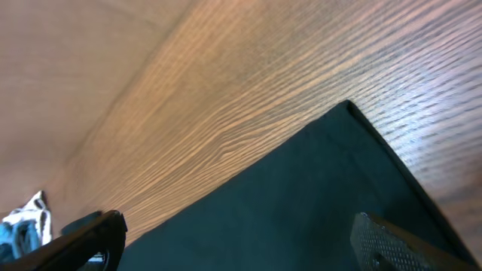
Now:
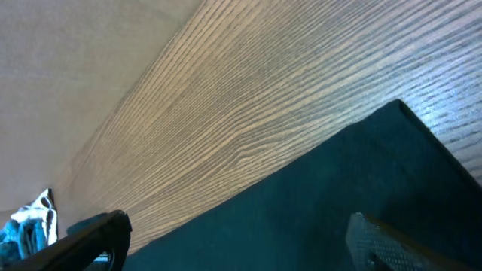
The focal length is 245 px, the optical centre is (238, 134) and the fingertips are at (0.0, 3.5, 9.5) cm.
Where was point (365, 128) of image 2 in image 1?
[322, 124]
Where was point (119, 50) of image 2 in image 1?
[109, 57]
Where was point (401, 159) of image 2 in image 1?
[350, 149]
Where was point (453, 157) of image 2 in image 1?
[389, 146]
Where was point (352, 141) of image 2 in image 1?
[313, 136]
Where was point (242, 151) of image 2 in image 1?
[224, 147]
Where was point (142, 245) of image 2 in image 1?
[136, 238]
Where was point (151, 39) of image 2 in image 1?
[140, 47]
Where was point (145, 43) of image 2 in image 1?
[134, 50]
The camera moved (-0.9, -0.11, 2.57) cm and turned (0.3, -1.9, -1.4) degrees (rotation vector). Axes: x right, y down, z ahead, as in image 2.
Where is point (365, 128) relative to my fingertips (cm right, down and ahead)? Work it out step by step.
In image 1: (322, 124)
Lens distortion: small
Corrected for the turn = (322, 124) rotated by (-0.3, 1.9, 1.4) degrees = (331, 127)
Parallax in x = 331 - 365 = -34 px
Pixels from centre = 331 - 238 = 93 px
Depth = (focal length * move right - pixels from centre * move ahead) / parallax = (245 * (-0.9) - 93 * 2.57) / (-34) = (-220.5 - 239.01) / (-34) = -459.51 / (-34) = 13.5 cm
Right of the camera = (x - centre x) * depth / focal length = (365 - 238) * 13.5 / 245 = 7.0 cm
Down from the camera = (y - centre y) * depth / focal length = (128 - 134) * 13.5 / 245 = -0.3 cm
From the fingertips = (right, down, depth) - fingertips = (7.0, -0.3, 13.5) - (0.0, 3.5, 9.5) = (7.0, -3.8, 4.0) cm
Between the fingers? no
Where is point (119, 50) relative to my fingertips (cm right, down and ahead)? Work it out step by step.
In image 1: (109, 57)
Lens distortion: small
Corrected for the turn = (109, 57) rotated by (-0.3, 1.9, 1.4) degrees = (121, 57)
Parallax in y = 57 - 50 = 7 px, too small to triangulate
Depth ≈ 28.3 cm
Right of the camera ≈ -13.9 cm
Down from the camera ≈ -9.8 cm
From the fingertips = (right, down, depth) - fingertips = (-13.9, -9.8, 28.3) - (0.0, 3.5, 9.5) = (-13.9, -13.3, 18.8) cm
Between the fingers? no
